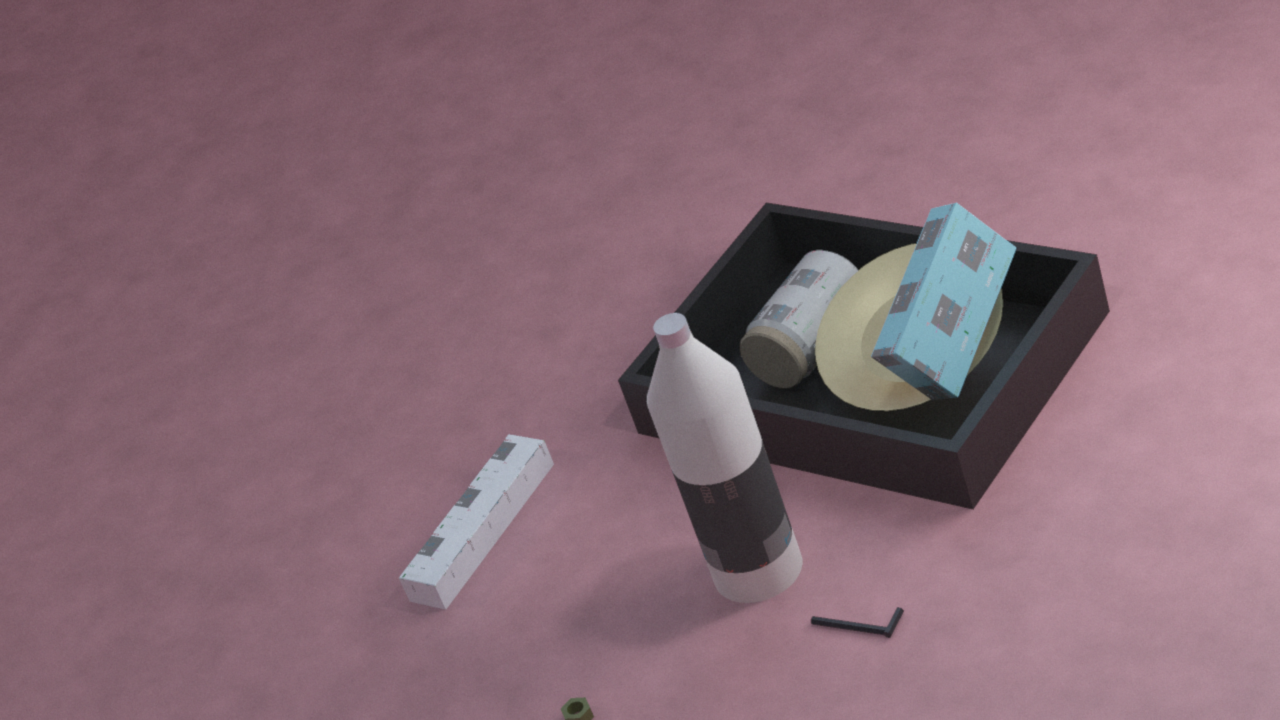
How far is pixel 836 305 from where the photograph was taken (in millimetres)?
2684

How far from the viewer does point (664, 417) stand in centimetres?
235.1

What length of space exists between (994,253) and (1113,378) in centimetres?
17.1

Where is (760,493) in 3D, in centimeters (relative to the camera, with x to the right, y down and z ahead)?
(11.1, 12.3, 241.3)

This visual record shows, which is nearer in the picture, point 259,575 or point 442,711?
point 442,711

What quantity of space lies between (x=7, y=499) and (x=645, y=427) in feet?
2.51

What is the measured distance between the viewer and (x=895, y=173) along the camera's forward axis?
2.95 metres

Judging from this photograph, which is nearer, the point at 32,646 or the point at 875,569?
the point at 875,569

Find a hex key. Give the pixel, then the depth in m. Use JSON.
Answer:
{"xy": [861, 626], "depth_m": 2.404}

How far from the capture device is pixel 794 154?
303.3cm

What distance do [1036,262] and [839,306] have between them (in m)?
0.20

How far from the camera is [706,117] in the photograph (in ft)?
10.32

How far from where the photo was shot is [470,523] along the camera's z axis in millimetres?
2633

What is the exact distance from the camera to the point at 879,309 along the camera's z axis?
2673 mm

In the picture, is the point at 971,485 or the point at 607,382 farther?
the point at 607,382

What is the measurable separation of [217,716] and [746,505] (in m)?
0.58

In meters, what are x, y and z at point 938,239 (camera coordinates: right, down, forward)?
(0.289, -0.117, 2.535)

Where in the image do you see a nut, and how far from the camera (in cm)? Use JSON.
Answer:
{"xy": [576, 707], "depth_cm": 243.1}

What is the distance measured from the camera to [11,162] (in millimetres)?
3552
